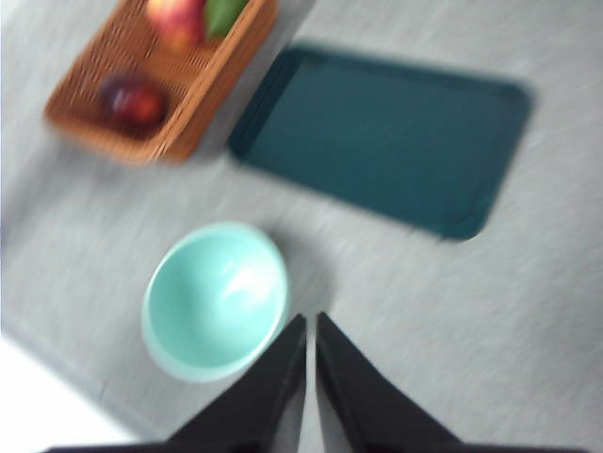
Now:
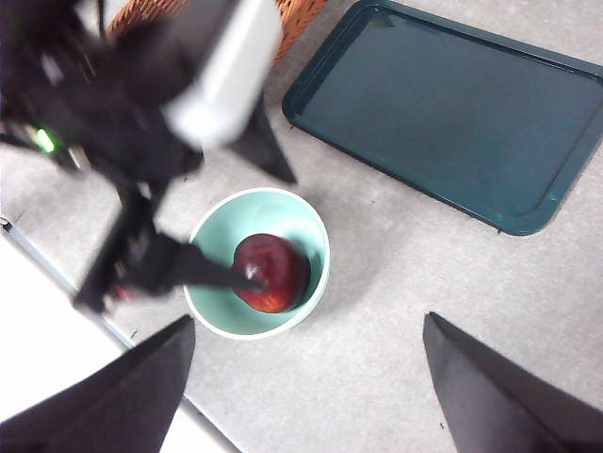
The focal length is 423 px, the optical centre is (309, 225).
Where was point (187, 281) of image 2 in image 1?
moved
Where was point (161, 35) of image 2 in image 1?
moved
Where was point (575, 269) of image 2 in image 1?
[514, 266]
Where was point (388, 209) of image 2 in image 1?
[339, 231]
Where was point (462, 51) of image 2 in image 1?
[387, 79]
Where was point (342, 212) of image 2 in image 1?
[295, 241]
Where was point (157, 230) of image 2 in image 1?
moved
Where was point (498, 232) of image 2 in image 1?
[441, 240]
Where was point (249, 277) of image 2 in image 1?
moved
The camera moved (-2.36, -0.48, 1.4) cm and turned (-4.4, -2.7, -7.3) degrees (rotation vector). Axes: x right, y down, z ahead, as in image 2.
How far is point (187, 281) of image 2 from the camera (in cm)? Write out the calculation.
Match in image 1: it moved, so can't triangulate
Depth ≈ 26.6 cm
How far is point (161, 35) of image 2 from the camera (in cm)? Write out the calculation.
Match in image 1: it moved, so can't triangulate
Depth ≈ 16.7 cm
